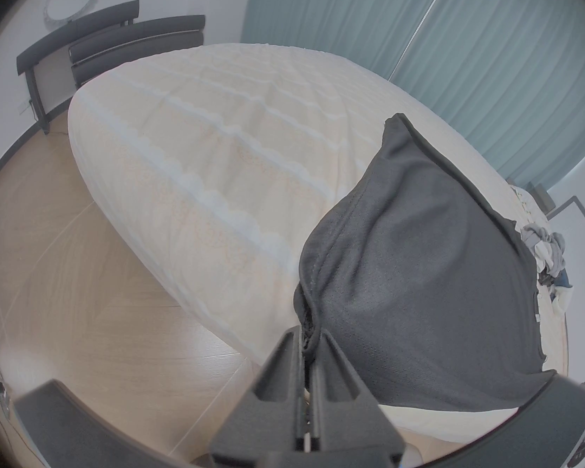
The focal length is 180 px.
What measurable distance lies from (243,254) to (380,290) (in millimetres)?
99

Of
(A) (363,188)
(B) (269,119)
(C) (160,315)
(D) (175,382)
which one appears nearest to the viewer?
(A) (363,188)

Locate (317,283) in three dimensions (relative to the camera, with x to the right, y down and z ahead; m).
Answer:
(0.015, 0.031, 0.112)

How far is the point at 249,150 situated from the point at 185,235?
0.324 ft

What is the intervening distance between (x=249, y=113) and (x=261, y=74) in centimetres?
19.0

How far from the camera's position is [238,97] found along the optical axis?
21.3 cm

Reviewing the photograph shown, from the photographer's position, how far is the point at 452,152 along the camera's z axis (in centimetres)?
39.6

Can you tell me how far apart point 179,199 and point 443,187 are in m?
0.318

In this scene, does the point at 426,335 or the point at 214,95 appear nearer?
the point at 426,335

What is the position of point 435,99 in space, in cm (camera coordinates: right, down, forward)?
(107.2, -105.0, 95.4)

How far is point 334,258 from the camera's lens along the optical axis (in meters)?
0.121

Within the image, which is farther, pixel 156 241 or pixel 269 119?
pixel 269 119

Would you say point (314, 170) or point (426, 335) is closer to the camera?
point (426, 335)

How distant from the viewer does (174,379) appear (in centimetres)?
34.0

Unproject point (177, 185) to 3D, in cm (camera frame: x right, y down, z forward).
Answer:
(-9.1, -3.8, 12.9)

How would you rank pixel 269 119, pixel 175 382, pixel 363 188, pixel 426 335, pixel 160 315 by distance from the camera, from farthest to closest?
pixel 160 315, pixel 175 382, pixel 269 119, pixel 363 188, pixel 426 335

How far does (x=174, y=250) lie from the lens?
0.119 meters

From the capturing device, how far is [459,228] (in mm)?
176

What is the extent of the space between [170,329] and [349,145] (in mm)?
570

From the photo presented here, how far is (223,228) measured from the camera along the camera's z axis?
4.82 inches

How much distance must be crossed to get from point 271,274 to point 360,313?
0.209 ft

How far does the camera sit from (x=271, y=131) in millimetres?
188

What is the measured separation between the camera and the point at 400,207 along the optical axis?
161mm
